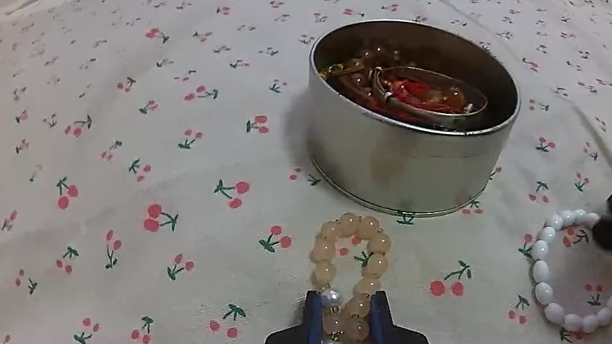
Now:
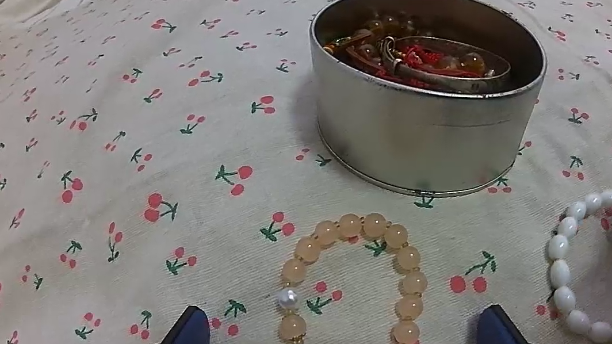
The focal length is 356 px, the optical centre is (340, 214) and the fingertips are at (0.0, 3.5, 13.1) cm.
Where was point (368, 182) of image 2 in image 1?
[355, 202]
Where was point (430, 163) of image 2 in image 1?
[412, 188]
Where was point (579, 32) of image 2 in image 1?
[551, 63]
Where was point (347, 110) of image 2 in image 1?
[339, 136]
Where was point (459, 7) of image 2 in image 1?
[443, 41]
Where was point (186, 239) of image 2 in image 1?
[186, 248]
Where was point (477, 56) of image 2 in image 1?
[457, 90]
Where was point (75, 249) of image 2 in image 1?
[71, 255]
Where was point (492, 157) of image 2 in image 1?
[467, 183]
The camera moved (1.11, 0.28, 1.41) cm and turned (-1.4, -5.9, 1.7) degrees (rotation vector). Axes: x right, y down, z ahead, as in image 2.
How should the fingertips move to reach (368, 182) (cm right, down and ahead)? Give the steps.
Match in image 1: (355, 202)
Lens distortion: small
Corrected for the turn = (355, 202) rotated by (1.4, 5.9, -1.7) degrees = (392, 192)
Parallax in x = 392 - 368 = 24 px
Pixels from centre = 392 - 340 = 52 px
Depth = (focal length · move right - pixels from centre · move ahead) / parallax = (356 · 1.11 - 52 · 1.41) / 24 = (395.16 - 73.32) / 24 = 321.84 / 24 = 13.4 cm
Right of the camera = (x - centre x) · depth / focal length = (368 - 340) · 13.4 / 356 = 1.1 cm
Down from the camera = (y - centre y) · depth / focal length = (182 - 214) · 13.4 / 356 = -1.2 cm
From the fingertips = (right, down, depth) - fingertips = (1.1, -1.2, 13.4) - (0.0, 3.5, 13.1) = (1.1, -4.7, 0.3) cm
Between the fingers? no
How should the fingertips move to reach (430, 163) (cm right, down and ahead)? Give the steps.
Match in image 1: (412, 188)
Lens distortion: small
Corrected for the turn = (412, 188) rotated by (1.4, 5.9, -1.7) degrees = (450, 176)
Parallax in x = 450 - 430 = 20 px
Pixels from centre = 450 - 340 = 110 px
Depth = (focal length · move right - pixels from centre · move ahead) / parallax = (356 · 1.11 - 110 · 1.41) / 20 = (395.16 - 155.1) / 20 = 240.06 / 20 = 12.0 cm
Right of the camera = (x - centre x) · depth / focal length = (430 - 340) · 12.0 / 356 = 3.0 cm
Down from the camera = (y - centre y) · depth / focal length = (163 - 214) · 12.0 / 356 = -1.7 cm
From the fingertips = (right, down, depth) - fingertips = (3.0, -1.7, 12.0) - (0.0, 3.5, 13.1) = (3.0, -5.2, -1.1) cm
Between the fingers? no
